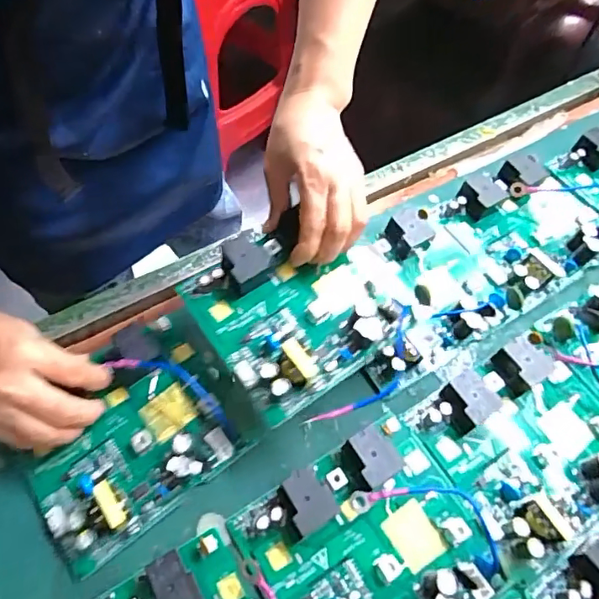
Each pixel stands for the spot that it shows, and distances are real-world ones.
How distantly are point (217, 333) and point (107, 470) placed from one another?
0.109 meters

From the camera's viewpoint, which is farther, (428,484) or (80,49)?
(80,49)

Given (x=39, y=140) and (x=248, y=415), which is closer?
(x=248, y=415)

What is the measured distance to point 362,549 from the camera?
1.079 ft

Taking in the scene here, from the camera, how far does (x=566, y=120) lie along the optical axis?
52.8 centimetres

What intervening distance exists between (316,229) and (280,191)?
4.7 centimetres

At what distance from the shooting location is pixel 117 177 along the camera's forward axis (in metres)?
0.561

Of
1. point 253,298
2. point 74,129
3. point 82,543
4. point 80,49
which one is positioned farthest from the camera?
point 74,129

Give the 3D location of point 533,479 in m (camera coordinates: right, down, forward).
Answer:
(0.145, 0.112, 0.357)

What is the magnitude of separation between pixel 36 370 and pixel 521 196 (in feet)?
1.328

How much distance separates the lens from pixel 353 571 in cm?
32.2

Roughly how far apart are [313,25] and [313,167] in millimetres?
105

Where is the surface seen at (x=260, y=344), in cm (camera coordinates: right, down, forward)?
(-2.7, 2.7, 33.2)

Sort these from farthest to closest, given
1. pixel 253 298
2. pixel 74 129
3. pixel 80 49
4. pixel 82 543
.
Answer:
pixel 74 129 > pixel 80 49 > pixel 253 298 > pixel 82 543

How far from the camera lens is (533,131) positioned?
526 mm

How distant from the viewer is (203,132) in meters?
0.601

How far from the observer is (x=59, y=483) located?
0.320 m

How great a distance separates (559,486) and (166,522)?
25.0cm

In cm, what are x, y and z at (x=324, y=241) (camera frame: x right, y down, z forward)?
(1.4, -4.0, 34.0)

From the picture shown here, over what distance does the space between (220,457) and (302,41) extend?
286 millimetres

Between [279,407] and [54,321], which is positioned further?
[54,321]

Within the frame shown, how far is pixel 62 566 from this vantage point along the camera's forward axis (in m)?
0.303

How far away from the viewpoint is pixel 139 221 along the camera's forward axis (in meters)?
0.601
